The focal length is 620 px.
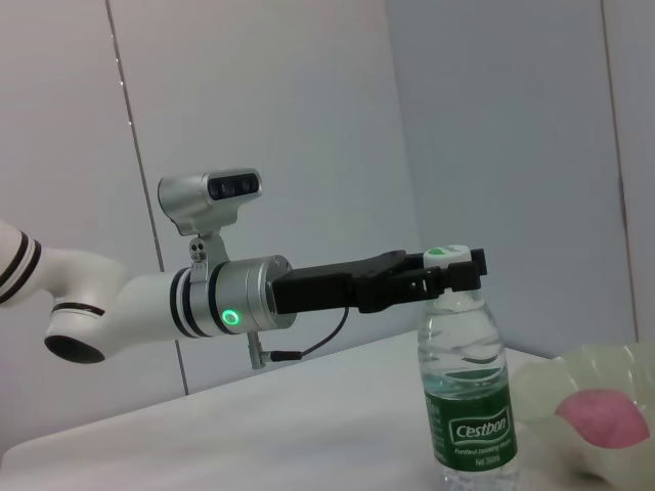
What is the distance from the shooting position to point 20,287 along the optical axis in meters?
0.53

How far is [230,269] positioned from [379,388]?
297 millimetres

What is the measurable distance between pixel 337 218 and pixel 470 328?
1.654 feet

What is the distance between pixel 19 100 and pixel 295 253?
39.4cm

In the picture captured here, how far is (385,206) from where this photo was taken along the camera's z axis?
0.95 meters

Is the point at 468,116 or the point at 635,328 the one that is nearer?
the point at 635,328

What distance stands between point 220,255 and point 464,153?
1.416 feet

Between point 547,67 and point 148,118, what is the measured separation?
1.584 feet

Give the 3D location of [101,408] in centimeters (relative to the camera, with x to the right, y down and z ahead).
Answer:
(-29.5, 20.5, 79.2)

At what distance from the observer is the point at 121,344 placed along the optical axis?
53.7cm

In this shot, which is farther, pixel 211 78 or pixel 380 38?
pixel 380 38

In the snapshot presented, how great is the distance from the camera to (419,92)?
895 millimetres

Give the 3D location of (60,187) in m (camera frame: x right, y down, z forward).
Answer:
(-0.333, -0.072, 0.762)

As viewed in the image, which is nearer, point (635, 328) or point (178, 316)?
point (178, 316)

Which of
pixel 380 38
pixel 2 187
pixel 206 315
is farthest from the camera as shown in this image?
pixel 380 38

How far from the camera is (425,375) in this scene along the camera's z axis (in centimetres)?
44.8

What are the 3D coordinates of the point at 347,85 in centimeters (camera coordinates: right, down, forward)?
(1.9, -23.7, 91.1)

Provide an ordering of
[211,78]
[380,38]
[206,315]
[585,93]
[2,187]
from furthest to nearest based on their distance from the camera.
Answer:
[380,38] → [211,78] → [2,187] → [585,93] → [206,315]

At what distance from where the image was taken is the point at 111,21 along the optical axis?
772mm

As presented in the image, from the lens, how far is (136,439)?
678mm

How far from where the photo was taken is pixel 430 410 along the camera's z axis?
451 mm

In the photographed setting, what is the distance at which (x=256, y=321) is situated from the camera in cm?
48.4

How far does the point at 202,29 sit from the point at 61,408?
0.52 meters
